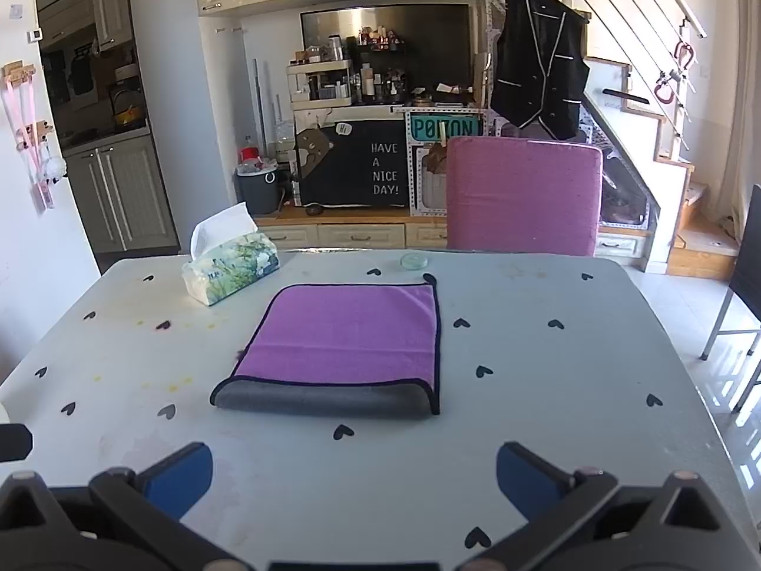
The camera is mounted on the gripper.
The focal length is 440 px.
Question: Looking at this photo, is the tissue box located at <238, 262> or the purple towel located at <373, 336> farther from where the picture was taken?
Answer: the tissue box

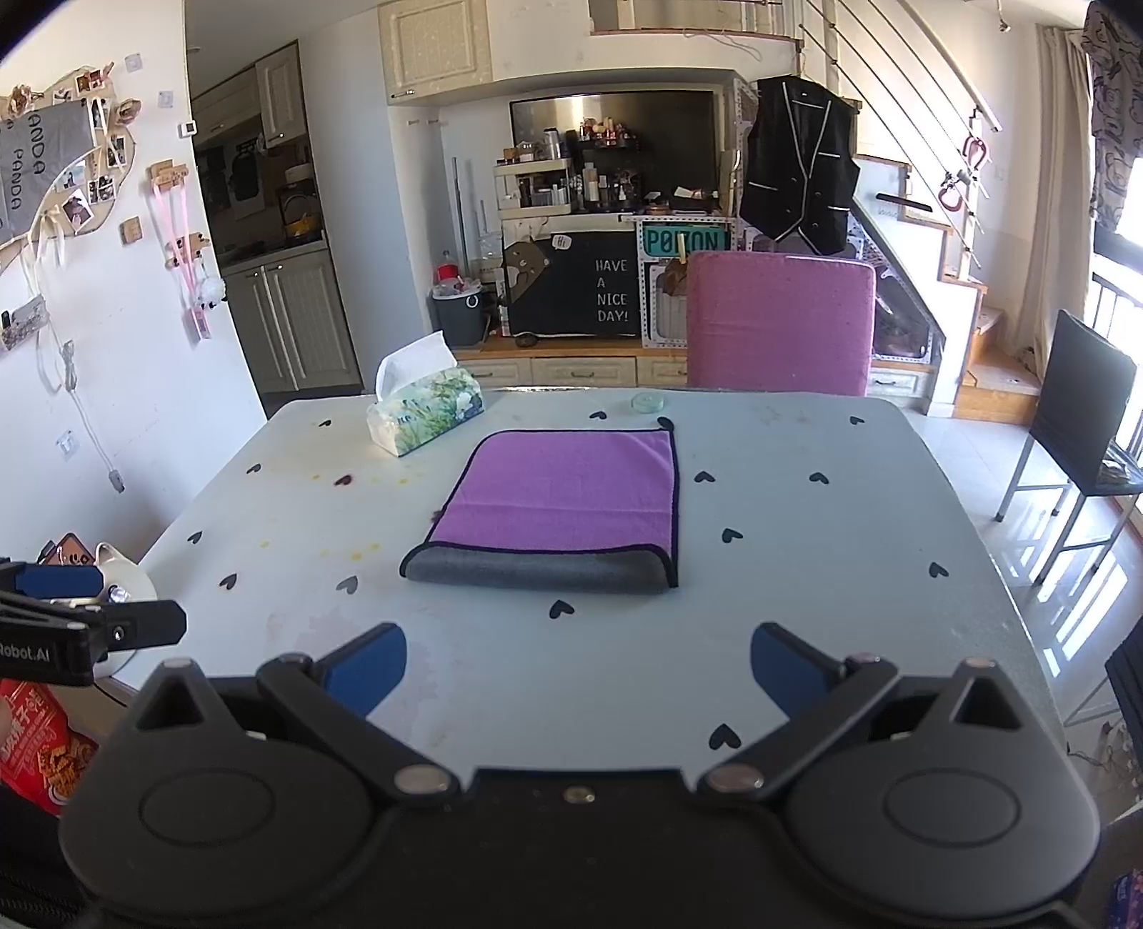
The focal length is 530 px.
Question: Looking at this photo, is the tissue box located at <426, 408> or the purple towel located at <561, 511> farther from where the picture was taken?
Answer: the tissue box

